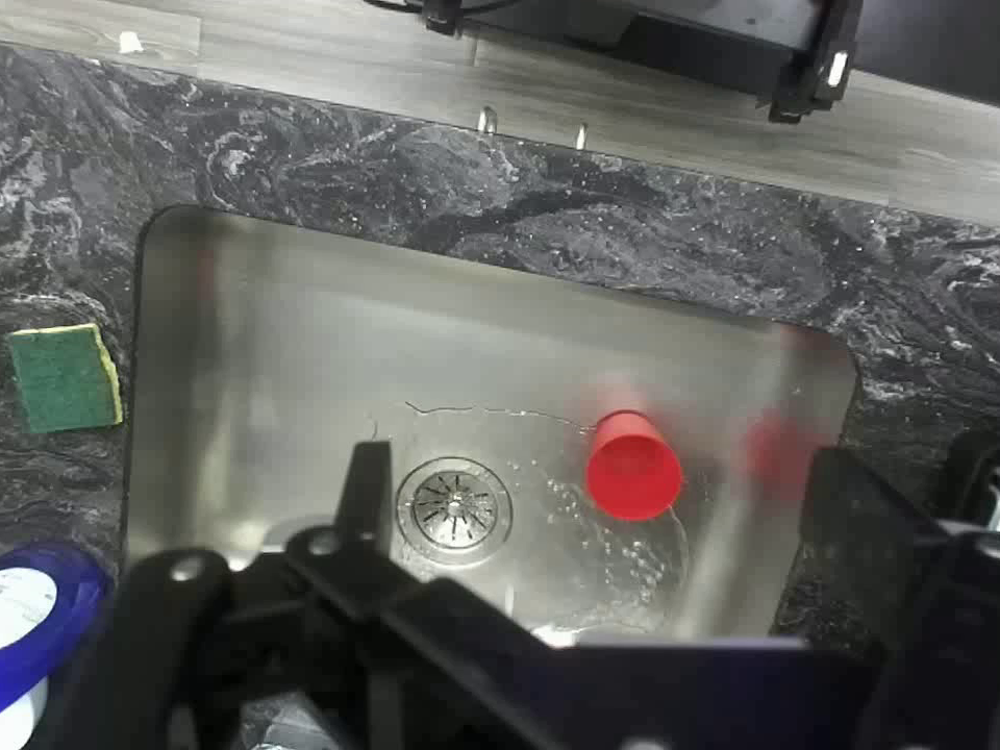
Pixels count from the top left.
- Measuring x from the photo's centre, increasing to the left, is the green sponge's horizontal error negative or positive?
= positive
- Shifting my gaze from the red cup to the drain in this shot, do my eyes move left or right?
= left
- In a 1x2 grid whose cells are indexed by increasing x, which cell contains the green sponge, column 0 or column 1?
= column 0
- If the drain were moved slightly rightward in the frame, would it get farther from the red cup in the image?
= no
